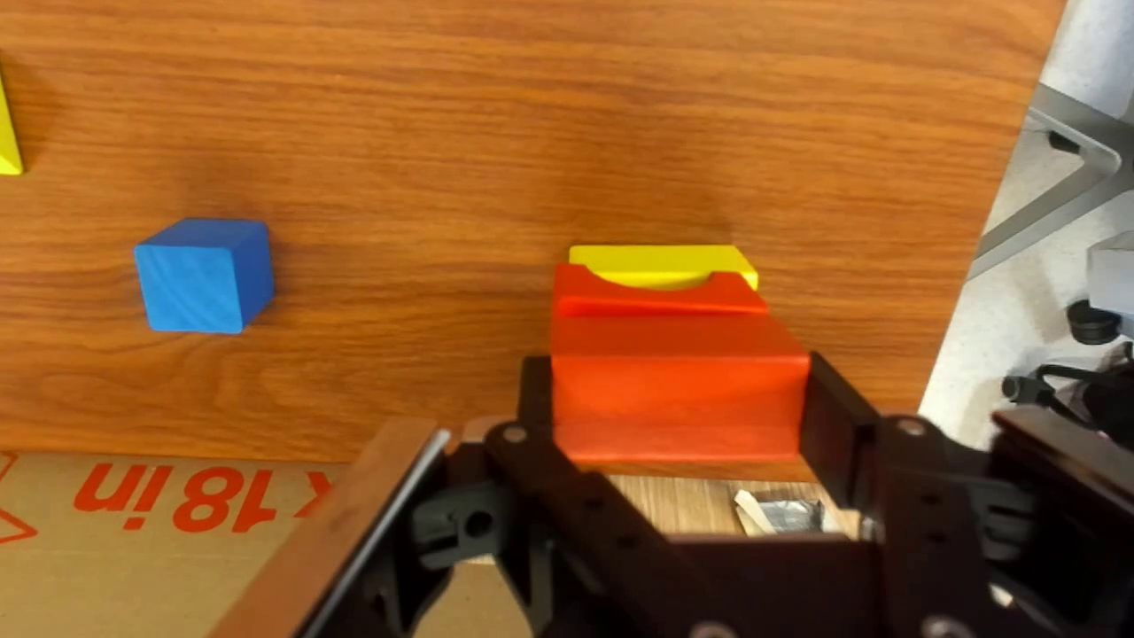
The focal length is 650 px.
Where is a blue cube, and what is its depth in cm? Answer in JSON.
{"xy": [196, 286], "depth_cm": 20.5}
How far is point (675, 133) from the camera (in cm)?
22.1
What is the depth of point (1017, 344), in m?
1.153
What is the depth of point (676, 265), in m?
0.219
